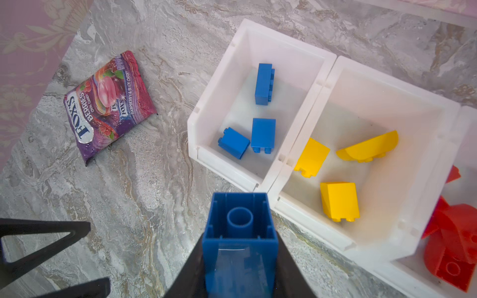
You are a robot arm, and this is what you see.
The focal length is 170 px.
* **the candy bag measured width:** 0.143 meters
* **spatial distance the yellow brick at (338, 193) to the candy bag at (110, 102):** 0.362 meters
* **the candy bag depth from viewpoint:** 0.275 meters
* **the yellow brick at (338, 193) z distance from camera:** 0.205 meters
